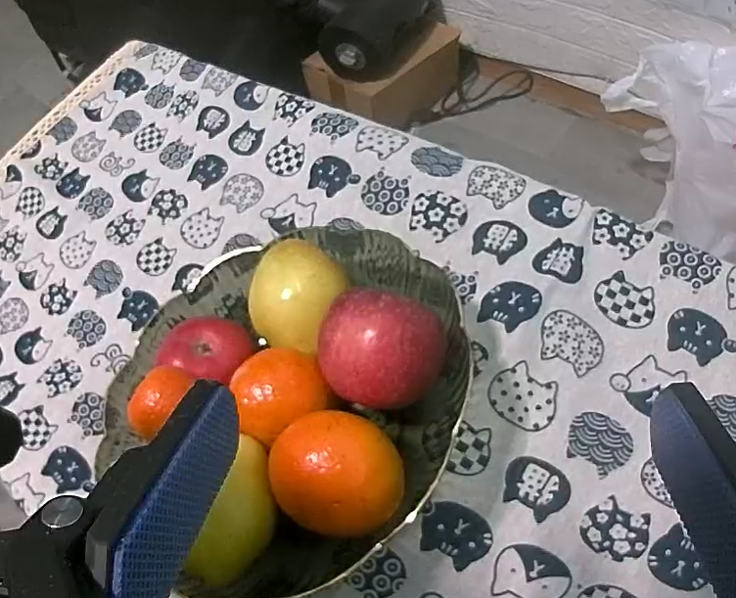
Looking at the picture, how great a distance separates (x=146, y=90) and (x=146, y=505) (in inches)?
23.99

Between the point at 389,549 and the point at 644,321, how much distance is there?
205mm

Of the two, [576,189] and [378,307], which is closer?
[378,307]

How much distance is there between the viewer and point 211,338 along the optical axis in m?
0.36

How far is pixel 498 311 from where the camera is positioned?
36.3 centimetres

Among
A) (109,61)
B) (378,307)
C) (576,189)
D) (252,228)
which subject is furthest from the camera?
(576,189)

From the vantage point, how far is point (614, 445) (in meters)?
0.32

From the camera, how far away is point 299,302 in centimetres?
35.0

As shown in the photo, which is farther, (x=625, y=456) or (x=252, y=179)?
(x=252, y=179)

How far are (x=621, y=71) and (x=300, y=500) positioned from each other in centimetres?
83.8

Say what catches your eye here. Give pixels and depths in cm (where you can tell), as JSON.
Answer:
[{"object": "pear", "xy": [237, 519], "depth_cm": 27.6}, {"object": "bowl", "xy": [446, 422]}, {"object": "box", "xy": [412, 83], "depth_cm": 95.9}]

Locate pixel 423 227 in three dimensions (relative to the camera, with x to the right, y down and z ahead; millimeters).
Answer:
(39, -50, 424)

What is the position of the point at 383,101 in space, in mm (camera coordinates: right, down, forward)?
(21, -316, 934)

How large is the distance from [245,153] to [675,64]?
0.52 meters

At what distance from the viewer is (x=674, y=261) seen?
351mm

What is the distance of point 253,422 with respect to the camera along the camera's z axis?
31.8 cm

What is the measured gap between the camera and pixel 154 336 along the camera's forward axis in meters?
0.41

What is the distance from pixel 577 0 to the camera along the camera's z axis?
0.79 meters
